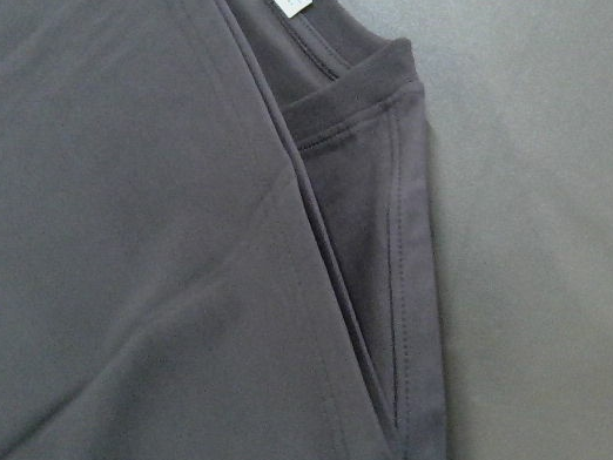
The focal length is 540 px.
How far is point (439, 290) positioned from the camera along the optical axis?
0.203 m

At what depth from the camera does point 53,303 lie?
248mm

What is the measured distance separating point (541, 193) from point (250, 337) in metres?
0.123

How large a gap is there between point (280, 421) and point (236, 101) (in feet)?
0.441

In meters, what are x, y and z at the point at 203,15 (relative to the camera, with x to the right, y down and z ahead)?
(-0.047, -0.098, 0.252)

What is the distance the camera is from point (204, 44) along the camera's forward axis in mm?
250

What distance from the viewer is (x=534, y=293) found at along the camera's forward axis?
0.636 ft

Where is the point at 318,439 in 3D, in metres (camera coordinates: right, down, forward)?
(0.004, 0.075, 0.192)

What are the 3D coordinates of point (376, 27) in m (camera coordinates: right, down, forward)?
(0.029, -0.083, 0.224)

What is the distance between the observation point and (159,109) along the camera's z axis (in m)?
0.254

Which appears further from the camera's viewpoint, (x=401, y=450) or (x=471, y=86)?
(x=471, y=86)

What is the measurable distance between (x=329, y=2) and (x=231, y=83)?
5.4cm

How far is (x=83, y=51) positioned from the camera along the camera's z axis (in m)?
0.271

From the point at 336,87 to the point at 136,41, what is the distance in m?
0.106

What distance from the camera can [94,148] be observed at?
261 millimetres

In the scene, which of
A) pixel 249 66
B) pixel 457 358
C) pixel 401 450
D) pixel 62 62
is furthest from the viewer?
pixel 62 62

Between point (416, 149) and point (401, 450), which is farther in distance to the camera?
point (416, 149)

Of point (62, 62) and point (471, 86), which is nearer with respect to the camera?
point (471, 86)

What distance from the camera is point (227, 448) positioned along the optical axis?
206mm

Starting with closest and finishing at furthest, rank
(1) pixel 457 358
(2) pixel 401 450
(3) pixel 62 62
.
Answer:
(2) pixel 401 450
(1) pixel 457 358
(3) pixel 62 62

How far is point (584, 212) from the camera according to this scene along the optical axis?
0.633 feet

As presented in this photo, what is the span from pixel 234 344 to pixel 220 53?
0.128 meters

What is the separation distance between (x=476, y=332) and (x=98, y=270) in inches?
6.48
